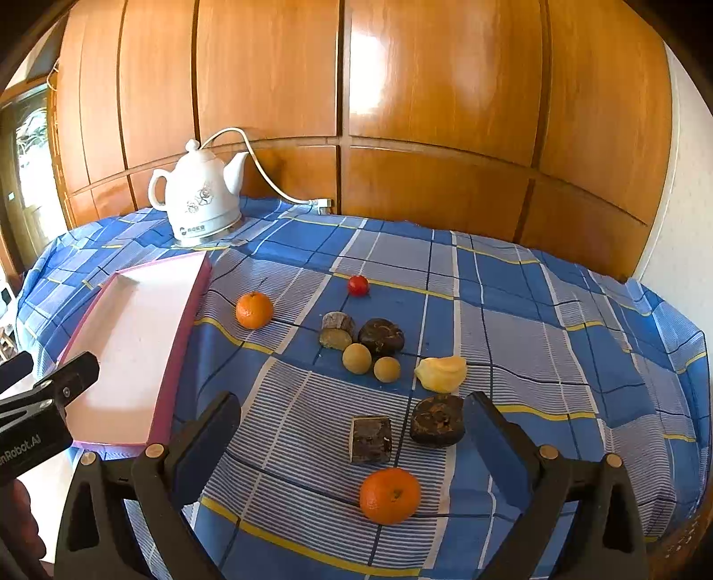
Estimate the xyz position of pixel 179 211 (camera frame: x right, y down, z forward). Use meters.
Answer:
(-0.305, -0.179, 0.395)

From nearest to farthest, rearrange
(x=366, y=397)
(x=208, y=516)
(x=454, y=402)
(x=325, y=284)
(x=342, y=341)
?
(x=208, y=516), (x=454, y=402), (x=366, y=397), (x=342, y=341), (x=325, y=284)

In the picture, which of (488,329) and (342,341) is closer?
(342,341)

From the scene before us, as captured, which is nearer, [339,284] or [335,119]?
[339,284]

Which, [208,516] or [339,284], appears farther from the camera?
[339,284]

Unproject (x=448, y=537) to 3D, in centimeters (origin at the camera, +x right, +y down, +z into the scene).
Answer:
(6.5, 14.9, 12.6)

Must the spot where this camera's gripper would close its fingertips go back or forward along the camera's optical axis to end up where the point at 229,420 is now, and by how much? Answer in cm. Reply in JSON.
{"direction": "back", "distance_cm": 3.9}

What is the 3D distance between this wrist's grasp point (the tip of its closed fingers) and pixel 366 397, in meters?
0.104

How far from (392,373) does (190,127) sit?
2.377 ft

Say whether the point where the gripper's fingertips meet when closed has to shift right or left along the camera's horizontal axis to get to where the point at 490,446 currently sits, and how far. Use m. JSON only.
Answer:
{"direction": "right", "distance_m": 0.046}

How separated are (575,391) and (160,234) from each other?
75.9 centimetres

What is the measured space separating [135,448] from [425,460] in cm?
22.2

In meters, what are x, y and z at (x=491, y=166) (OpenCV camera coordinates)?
(0.264, -0.273, 0.414)

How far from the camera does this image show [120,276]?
0.328 metres

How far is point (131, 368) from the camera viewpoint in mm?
221

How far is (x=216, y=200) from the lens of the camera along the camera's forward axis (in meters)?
0.415

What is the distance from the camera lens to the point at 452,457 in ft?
0.589

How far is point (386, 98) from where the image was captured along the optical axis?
38.4 cm

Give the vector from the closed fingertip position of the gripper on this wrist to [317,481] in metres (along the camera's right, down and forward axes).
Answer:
(-0.024, 0.082, 0.036)

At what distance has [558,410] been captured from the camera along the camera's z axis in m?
0.201

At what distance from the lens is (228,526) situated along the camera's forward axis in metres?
0.129

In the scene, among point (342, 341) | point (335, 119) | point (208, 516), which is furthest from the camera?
point (335, 119)

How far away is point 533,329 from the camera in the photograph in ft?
0.963

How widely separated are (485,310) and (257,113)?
574mm

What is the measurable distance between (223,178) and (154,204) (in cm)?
18.0

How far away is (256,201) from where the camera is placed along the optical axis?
58.2 centimetres

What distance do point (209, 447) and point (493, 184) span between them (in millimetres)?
562
